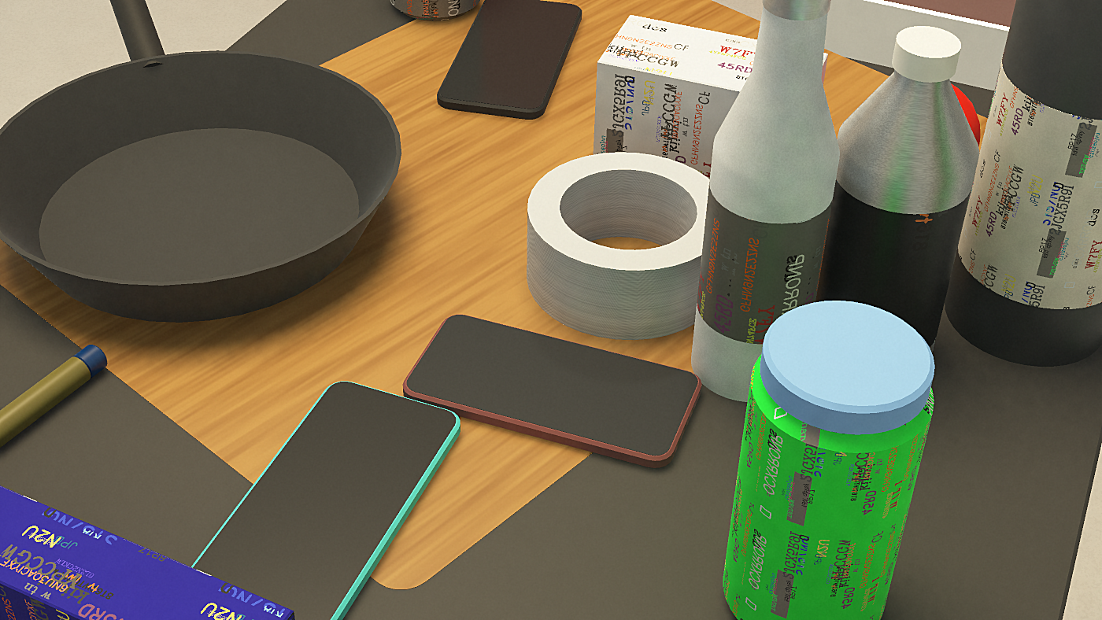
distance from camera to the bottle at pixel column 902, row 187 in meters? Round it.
0.72 meters

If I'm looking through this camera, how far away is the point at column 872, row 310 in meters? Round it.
0.62 meters

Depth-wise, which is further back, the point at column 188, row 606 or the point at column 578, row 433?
The point at column 578, row 433

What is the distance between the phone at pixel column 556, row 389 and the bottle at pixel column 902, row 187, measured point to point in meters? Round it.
0.20 meters

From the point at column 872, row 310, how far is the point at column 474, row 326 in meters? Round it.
0.27 meters

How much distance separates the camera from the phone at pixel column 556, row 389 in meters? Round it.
0.78 meters

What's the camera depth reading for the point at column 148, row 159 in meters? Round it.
0.94 meters

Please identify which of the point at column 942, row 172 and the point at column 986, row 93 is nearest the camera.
The point at column 942, row 172

